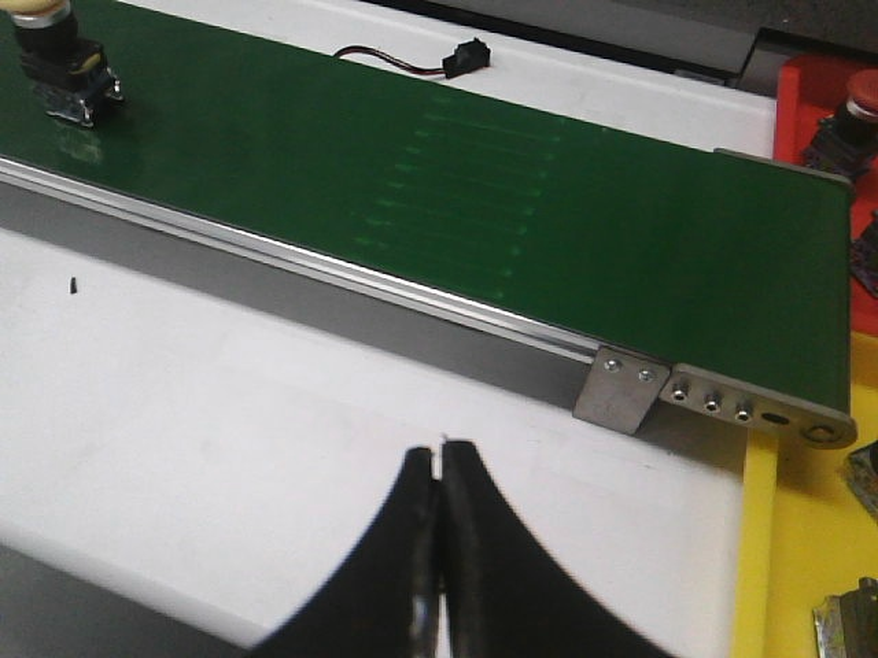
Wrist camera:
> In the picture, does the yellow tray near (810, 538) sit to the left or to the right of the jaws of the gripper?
Right.
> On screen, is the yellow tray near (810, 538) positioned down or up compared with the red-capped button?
Down.
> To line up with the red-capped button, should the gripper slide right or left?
Right.
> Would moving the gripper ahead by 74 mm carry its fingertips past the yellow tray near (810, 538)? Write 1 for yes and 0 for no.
0
